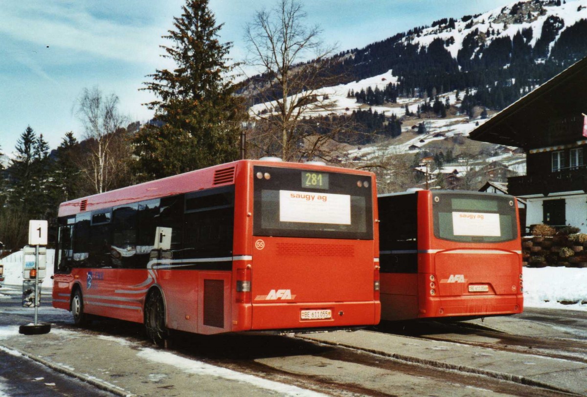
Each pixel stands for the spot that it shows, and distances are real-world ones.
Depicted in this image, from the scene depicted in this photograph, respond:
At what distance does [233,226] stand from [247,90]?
30511 mm

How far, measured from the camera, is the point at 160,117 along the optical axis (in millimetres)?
44656

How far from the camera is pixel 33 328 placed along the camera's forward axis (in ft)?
40.3

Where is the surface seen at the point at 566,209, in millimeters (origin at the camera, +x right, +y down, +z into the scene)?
(17632, 680, 41625)

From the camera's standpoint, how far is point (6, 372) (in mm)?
8383

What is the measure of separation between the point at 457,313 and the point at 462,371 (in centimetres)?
355

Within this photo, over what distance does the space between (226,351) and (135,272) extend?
2.51m

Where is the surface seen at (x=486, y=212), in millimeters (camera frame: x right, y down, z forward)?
(3679, 274, 12242)

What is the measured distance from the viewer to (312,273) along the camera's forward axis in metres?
9.32

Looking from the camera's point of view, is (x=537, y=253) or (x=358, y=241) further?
(x=537, y=253)

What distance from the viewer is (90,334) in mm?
12688

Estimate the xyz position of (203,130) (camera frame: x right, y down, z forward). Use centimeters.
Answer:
(-569, -429, 4081)

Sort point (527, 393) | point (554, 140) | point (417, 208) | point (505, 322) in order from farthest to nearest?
point (554, 140) > point (505, 322) > point (417, 208) > point (527, 393)

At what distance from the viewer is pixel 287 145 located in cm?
3081

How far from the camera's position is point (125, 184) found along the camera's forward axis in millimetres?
54344

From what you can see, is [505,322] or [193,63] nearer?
[505,322]

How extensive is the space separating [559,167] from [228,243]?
38.0 metres

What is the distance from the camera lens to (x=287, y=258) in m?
9.11

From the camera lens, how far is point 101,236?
13414 millimetres

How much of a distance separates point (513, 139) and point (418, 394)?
41.3 meters

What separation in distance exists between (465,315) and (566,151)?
33.8 metres

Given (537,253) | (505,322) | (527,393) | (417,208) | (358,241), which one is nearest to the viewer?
(527,393)

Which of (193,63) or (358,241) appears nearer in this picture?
(358,241)
